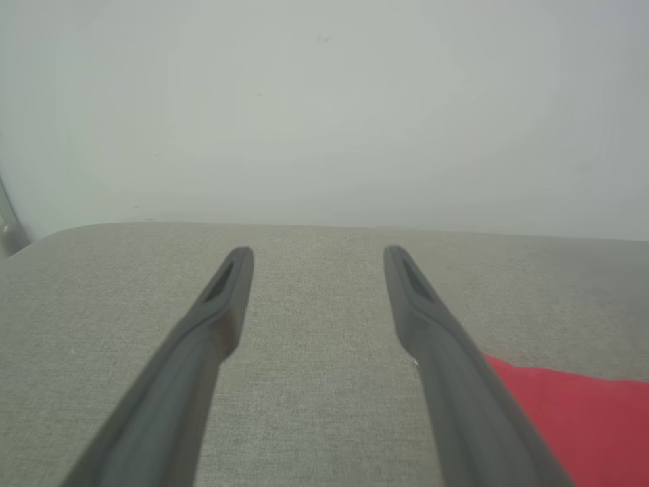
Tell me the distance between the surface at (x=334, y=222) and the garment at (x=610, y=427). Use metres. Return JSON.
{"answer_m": 0.547}

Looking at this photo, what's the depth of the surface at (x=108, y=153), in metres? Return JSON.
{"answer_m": 0.648}

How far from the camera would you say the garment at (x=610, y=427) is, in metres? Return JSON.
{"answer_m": 0.220}

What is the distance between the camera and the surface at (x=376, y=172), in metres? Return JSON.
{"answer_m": 0.653}

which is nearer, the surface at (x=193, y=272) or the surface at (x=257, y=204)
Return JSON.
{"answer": "surface at (x=193, y=272)"}

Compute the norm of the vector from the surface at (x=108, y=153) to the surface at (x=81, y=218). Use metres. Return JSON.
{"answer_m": 0.181}

